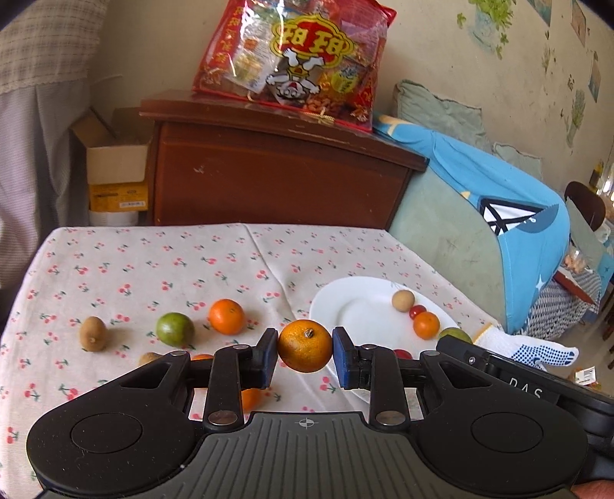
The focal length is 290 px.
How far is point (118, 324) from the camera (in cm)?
21.4
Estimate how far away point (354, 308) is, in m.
0.32
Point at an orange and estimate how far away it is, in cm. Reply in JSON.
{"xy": [303, 344], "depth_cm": 13.6}
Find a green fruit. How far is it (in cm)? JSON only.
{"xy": [173, 328], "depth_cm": 20.7}
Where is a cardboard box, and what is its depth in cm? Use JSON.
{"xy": [116, 147], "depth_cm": 39.8}
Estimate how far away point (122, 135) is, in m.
0.59
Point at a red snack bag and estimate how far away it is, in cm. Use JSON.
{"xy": [307, 56], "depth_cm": 42.4}
